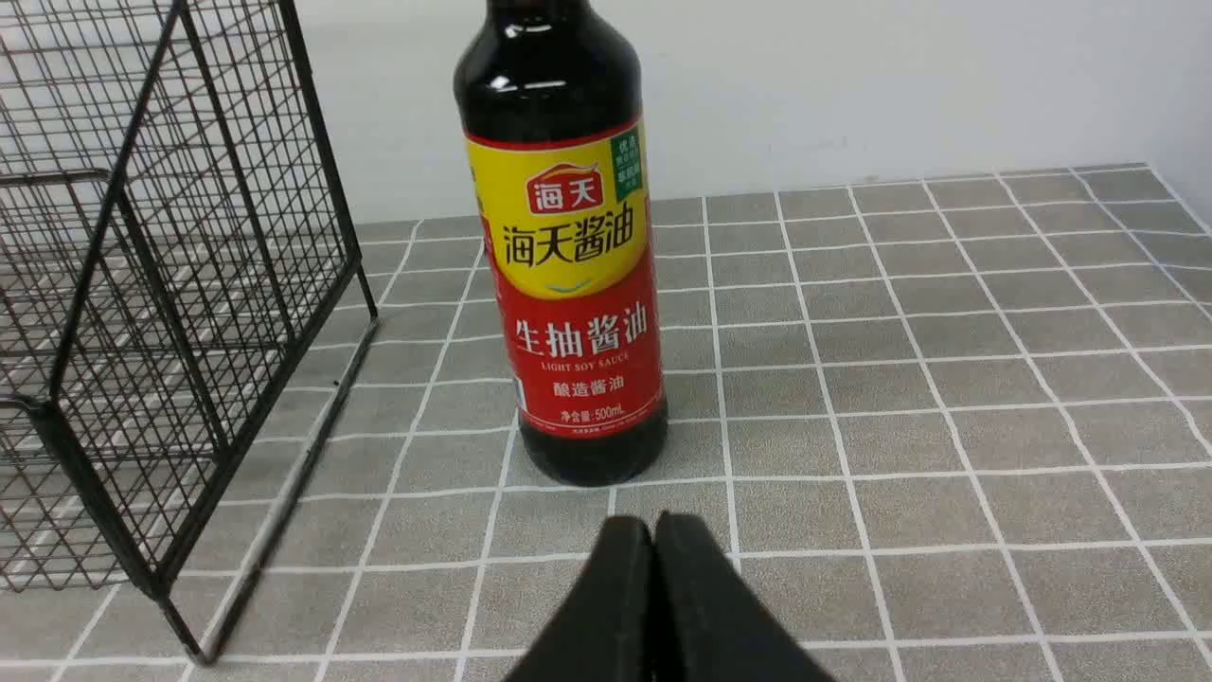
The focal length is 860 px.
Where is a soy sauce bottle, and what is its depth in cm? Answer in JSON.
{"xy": [549, 64], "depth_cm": 25.7}
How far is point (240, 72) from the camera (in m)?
0.555
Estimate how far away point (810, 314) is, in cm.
47.9
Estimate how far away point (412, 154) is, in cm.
59.4
